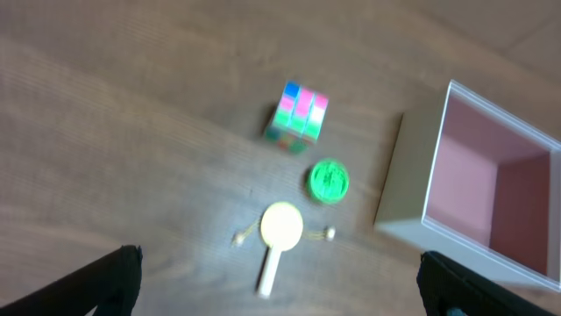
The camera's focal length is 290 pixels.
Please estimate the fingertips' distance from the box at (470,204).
0.446 meters
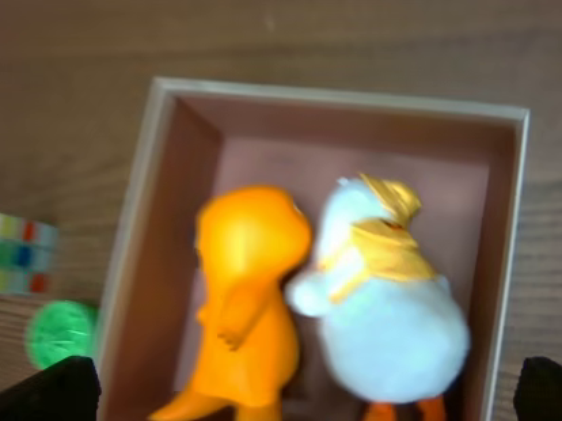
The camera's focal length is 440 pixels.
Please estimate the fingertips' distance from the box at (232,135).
0.255 meters
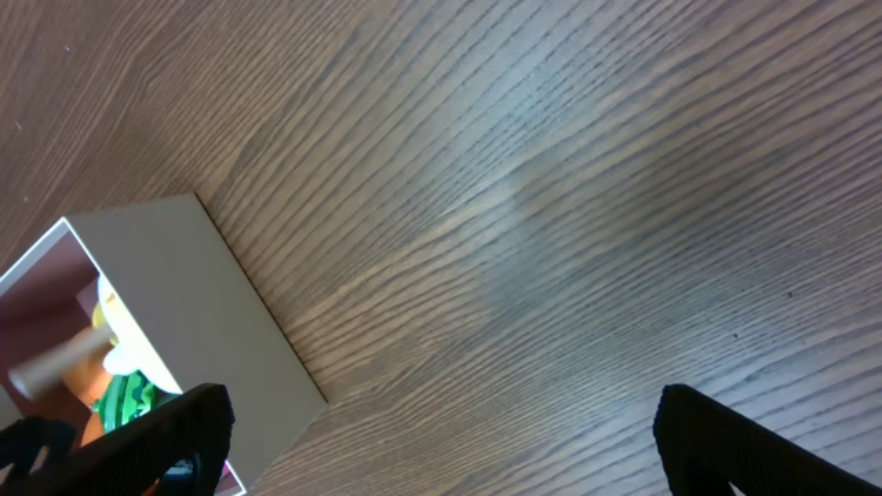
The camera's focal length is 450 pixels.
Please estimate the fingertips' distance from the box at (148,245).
0.259 meters
